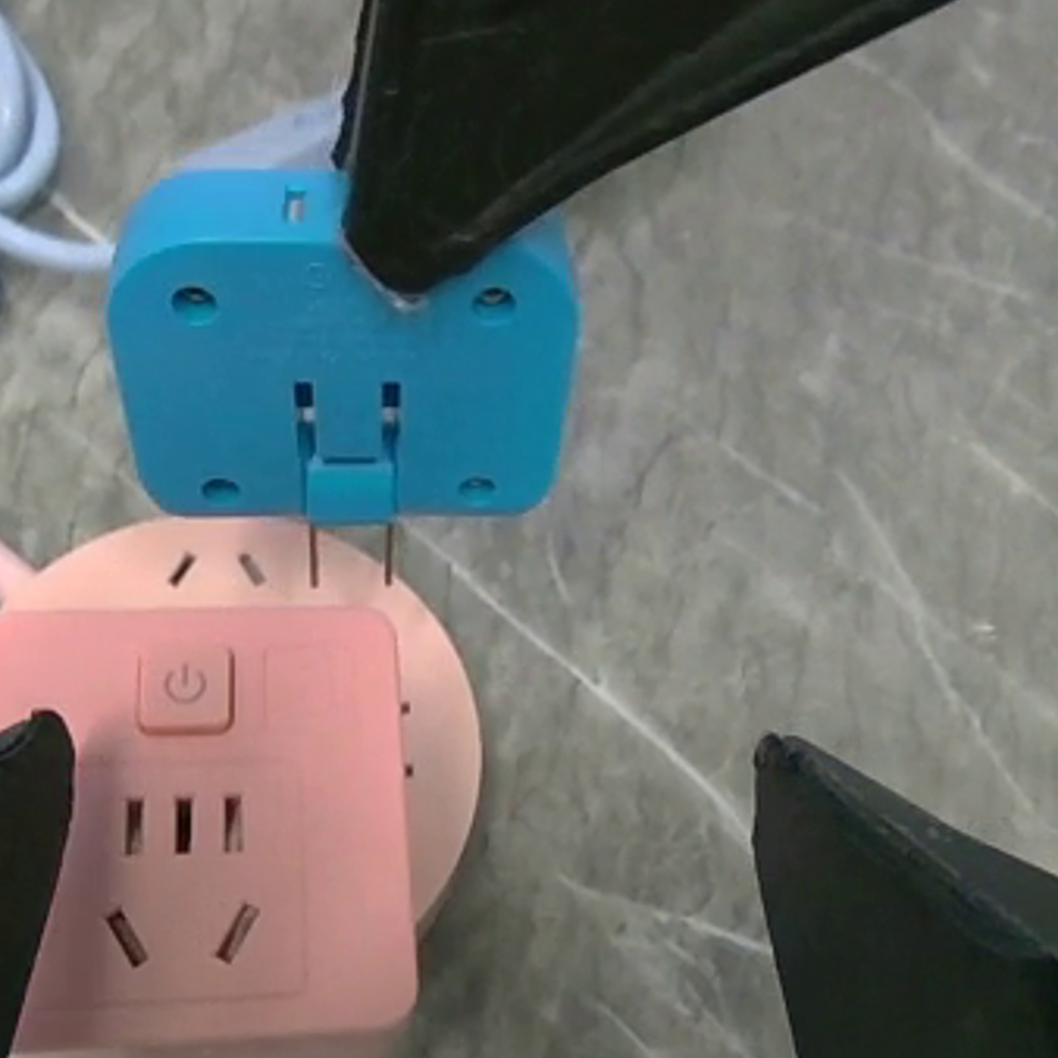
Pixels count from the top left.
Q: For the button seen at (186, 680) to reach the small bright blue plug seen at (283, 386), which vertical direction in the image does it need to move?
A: Up
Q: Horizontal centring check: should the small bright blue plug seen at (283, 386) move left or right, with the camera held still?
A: Right
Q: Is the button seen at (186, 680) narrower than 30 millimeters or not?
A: Yes
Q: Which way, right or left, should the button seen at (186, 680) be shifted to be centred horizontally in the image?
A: Right
